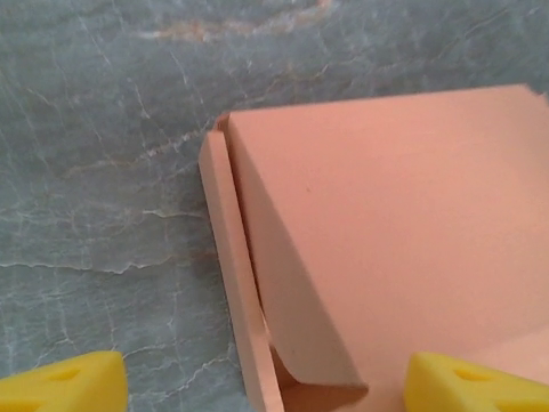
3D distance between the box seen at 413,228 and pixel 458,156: 0.043m
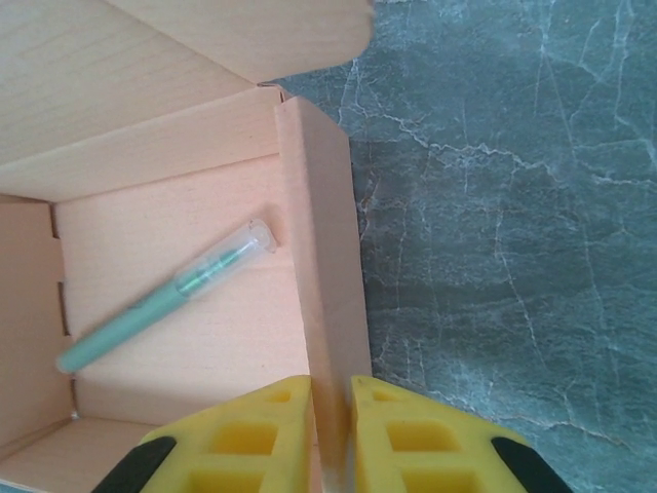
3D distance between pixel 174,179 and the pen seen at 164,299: 0.046m
